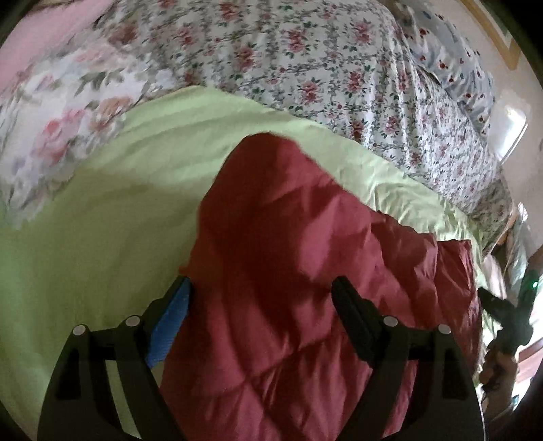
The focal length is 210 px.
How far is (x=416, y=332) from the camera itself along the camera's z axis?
60 millimetres

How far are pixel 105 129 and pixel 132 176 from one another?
12.7cm

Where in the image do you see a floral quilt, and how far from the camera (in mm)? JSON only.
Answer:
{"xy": [321, 67], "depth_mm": 319}

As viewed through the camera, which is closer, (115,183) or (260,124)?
(115,183)

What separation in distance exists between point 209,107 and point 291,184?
1.013ft

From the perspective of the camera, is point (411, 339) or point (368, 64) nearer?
point (411, 339)

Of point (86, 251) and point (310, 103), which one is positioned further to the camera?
point (310, 103)

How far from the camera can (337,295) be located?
0.326 feet

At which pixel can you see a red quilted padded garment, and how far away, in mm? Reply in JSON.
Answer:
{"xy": [292, 271], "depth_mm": 113}

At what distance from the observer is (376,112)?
0.38 m

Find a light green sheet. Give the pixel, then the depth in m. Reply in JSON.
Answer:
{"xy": [101, 210], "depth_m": 0.208}

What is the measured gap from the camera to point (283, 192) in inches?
4.95

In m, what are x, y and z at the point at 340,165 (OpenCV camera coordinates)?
(0.159, -0.113, 0.392)

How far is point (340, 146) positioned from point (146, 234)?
1.323ft

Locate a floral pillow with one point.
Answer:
(57, 129)

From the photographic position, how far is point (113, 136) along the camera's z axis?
10.41 inches

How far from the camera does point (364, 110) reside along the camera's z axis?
37.8 centimetres

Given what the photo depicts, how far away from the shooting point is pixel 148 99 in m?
0.31

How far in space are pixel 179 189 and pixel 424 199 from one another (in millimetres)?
620

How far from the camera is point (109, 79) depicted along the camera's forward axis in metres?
0.23

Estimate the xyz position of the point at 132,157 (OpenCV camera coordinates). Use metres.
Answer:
(-0.194, -0.097, 0.261)
